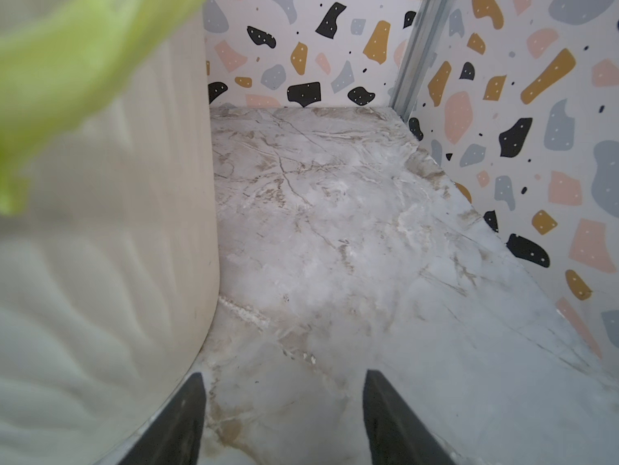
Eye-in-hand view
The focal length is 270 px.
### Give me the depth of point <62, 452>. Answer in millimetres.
104 mm.

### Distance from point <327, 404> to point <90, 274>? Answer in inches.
6.0 in.

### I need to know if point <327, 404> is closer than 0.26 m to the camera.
Yep.

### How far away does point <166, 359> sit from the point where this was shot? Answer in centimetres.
13.3 cm.

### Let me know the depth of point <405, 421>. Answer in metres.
0.073 m.

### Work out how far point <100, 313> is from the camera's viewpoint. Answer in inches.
3.1 in.

